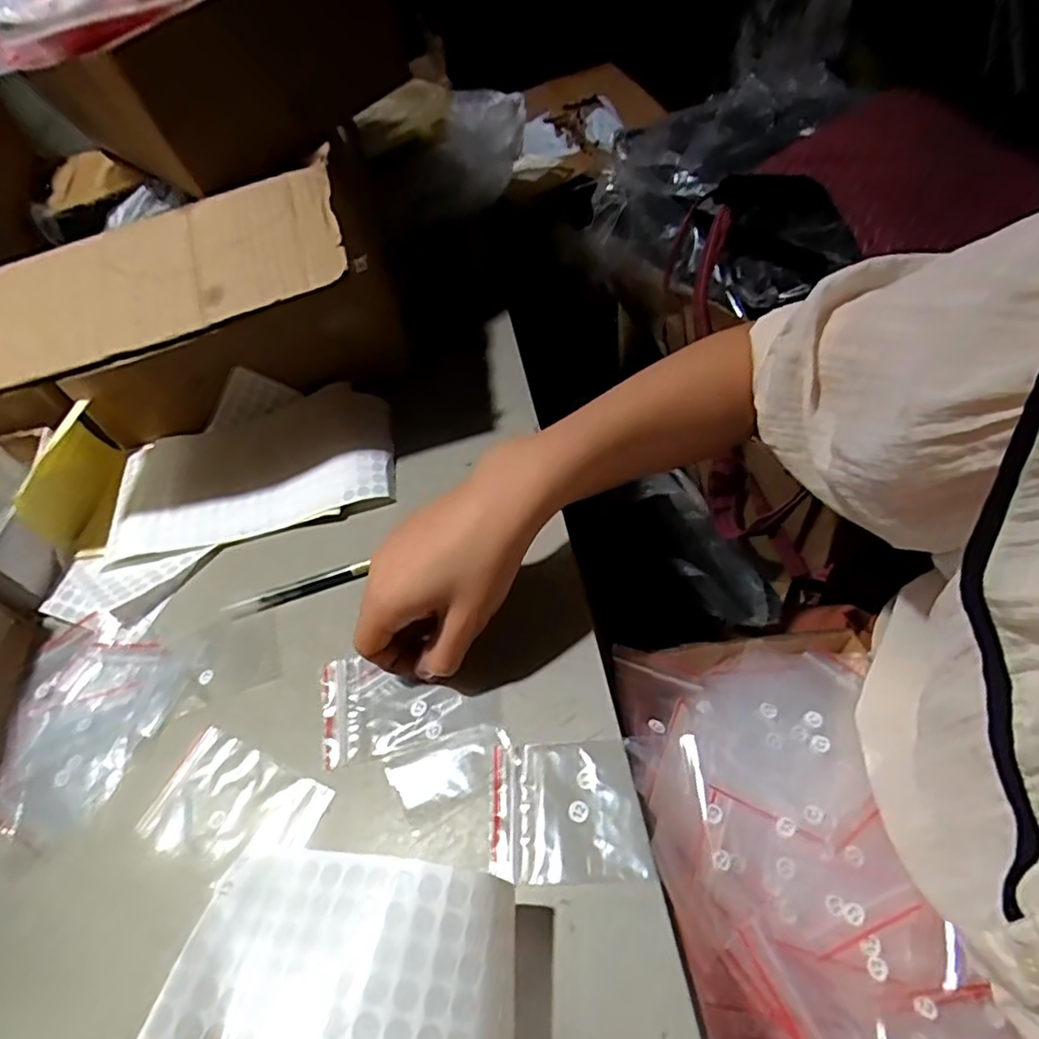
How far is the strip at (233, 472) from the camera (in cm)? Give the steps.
Edges: (114, 513), (391, 433)
Actual span ≈ 24.8 cm
Span in pixels = √((391 - 114)² + (513 - 433)²) = 288 px
Focal length ≈ 630 px
Depth = focal length × actual span / span in pixels = 630 × 24.8 / 288 = 54.2 cm
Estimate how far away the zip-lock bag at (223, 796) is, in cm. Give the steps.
Edges: (173, 774), (306, 846)
Actual span ≈ 8.9 cm
Span in pixels = √((306 - 173)² + (846 - 774)²) = 151 px
Depth = focal length × actual span / span in pixels = 630 × 8.9 / 151 = 37.1 cm
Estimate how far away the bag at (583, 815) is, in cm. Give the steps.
Edges: (490, 869), (655, 869)
Actual span ≈ 8.5 cm
Span in pixels = 655 - 490 = 165 px
Depth = focal length × actual span / span in pixels = 630 × 8.5 / 165 = 32.5 cm
